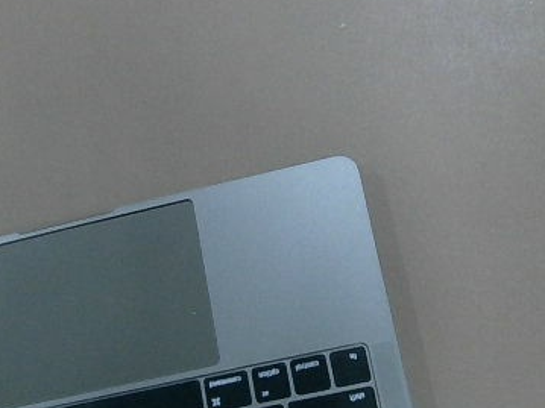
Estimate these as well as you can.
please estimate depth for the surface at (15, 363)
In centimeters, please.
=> 35.3 centimeters
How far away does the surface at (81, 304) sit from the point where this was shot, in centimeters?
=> 35.4 centimeters
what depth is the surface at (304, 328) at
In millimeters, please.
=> 330 millimeters
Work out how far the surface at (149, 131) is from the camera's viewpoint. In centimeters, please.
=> 38.0 centimeters
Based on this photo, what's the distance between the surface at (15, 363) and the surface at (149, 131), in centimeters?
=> 13.8 centimeters
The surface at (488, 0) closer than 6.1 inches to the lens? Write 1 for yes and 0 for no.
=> 0
